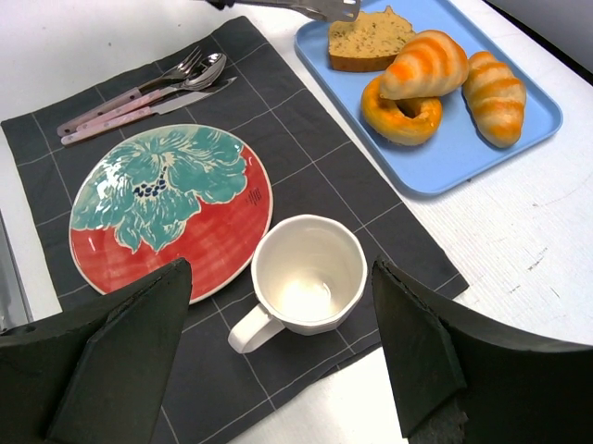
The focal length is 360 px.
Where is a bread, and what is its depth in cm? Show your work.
Position in the image: (369, 39)
Endpoints: (328, 49), (414, 32)
Apparent size = √((414 - 328)² + (49 - 32)²) = 88 px
Physical size ≈ 11.2 cm
Distance from the camera = focal length · physical size / apparent size = 360 · 11.2 / 88 = 45.8 cm
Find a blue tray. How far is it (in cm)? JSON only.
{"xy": [445, 159], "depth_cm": 41.6}
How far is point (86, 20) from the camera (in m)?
0.549
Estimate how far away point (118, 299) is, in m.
0.095
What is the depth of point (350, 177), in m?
0.414
